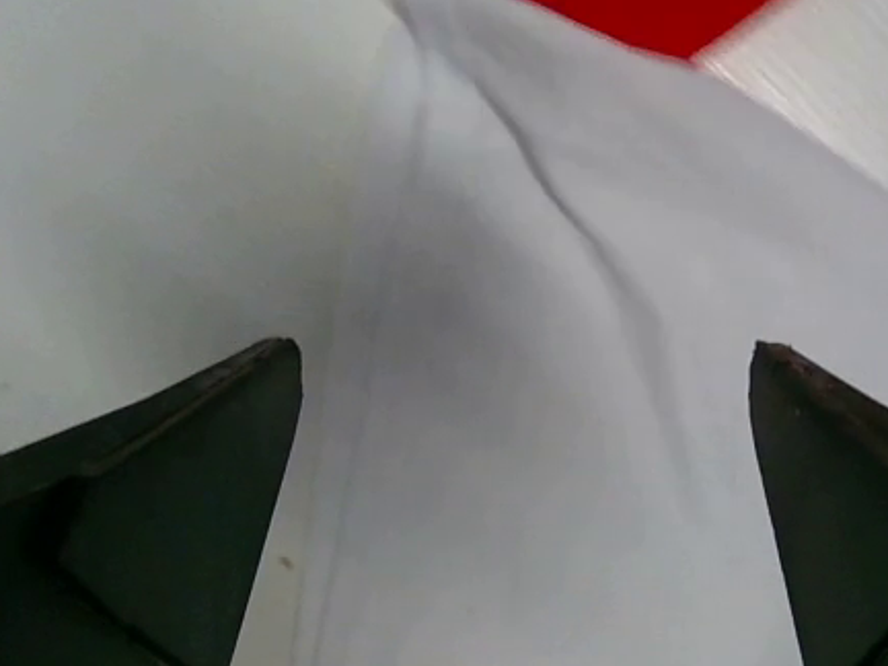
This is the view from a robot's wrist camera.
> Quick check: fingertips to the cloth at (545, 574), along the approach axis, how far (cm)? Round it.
2 cm.
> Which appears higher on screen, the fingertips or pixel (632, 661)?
The fingertips.
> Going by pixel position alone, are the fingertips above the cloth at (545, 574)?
Yes.
